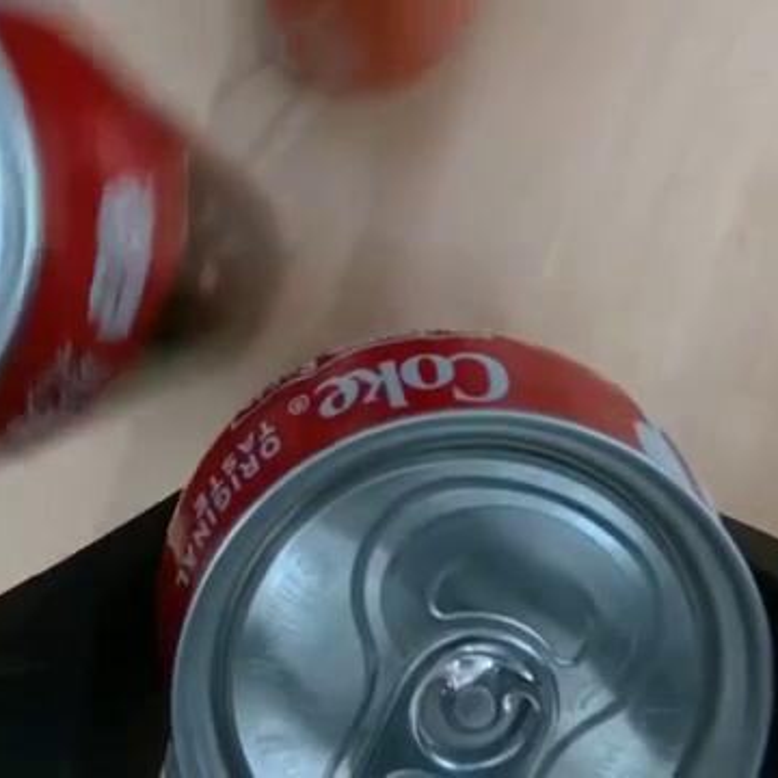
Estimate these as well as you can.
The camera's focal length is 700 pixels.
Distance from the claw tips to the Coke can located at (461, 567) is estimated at 3.9 centimeters.
